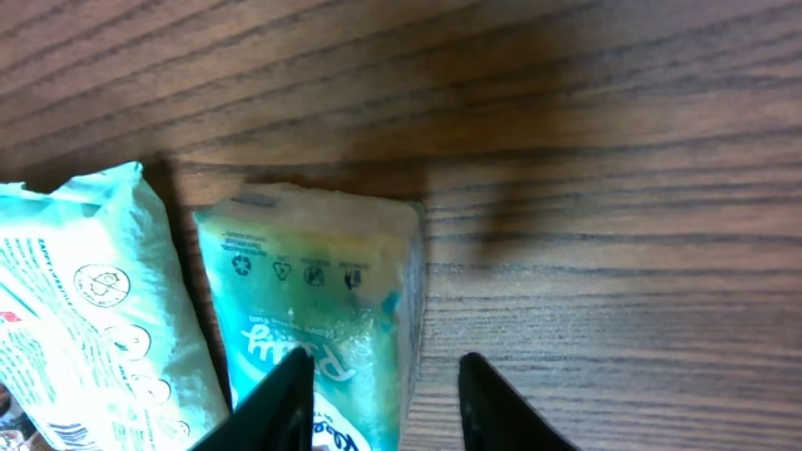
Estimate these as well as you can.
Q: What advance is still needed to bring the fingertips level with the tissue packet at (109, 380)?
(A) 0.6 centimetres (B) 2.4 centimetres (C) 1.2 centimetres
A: (B) 2.4 centimetres
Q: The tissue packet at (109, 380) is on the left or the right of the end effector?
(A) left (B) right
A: (A) left
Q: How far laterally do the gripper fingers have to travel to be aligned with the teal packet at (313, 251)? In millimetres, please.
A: Left 17 millimetres
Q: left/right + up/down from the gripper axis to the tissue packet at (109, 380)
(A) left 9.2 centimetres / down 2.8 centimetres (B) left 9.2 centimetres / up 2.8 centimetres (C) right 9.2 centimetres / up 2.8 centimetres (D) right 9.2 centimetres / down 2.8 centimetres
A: (A) left 9.2 centimetres / down 2.8 centimetres
